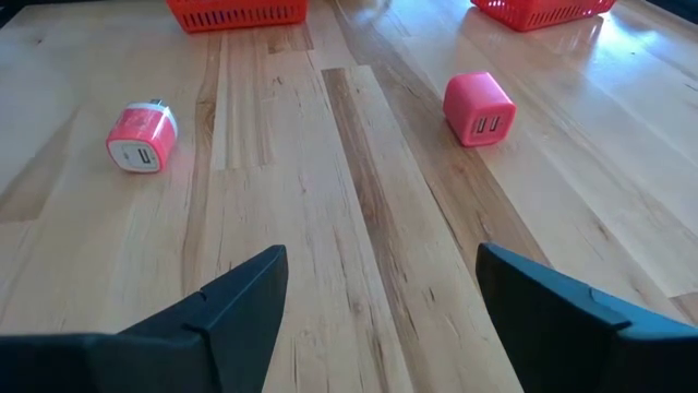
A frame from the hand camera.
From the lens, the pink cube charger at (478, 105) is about 22 centimetres away.
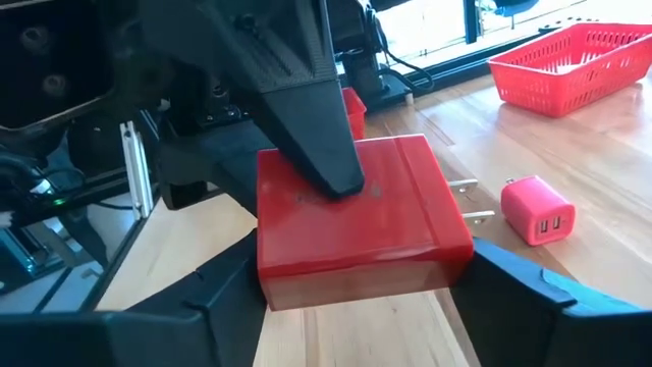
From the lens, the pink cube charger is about 23 centimetres away.
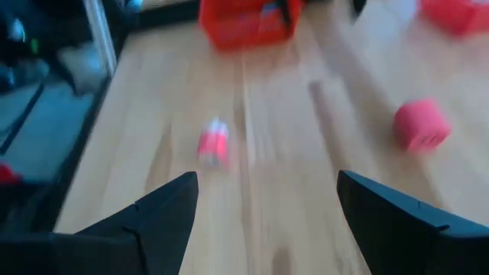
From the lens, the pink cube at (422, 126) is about 23 centimetres away.
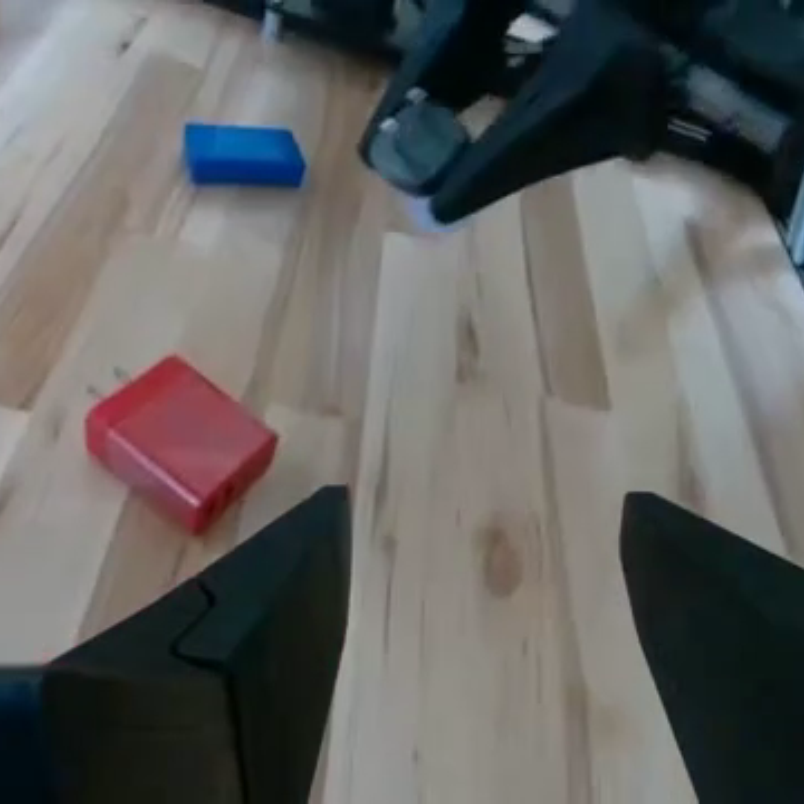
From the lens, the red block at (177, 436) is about 27 centimetres away.
